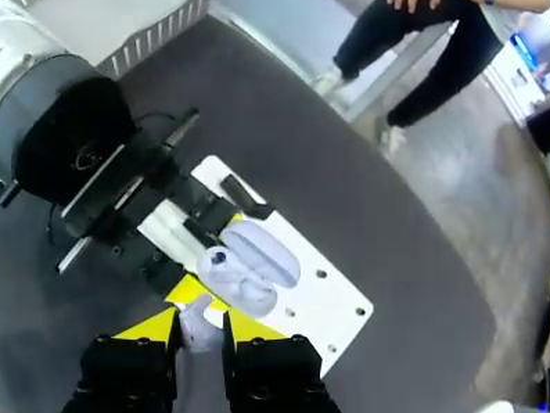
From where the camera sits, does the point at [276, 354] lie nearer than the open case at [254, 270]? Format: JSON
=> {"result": true}
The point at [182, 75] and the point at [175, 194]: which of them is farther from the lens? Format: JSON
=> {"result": "point at [182, 75]"}
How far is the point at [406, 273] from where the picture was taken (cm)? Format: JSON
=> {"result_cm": 39.7}
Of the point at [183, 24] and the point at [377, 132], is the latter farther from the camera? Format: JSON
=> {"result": true}
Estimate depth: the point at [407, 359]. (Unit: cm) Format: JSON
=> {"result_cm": 37.7}
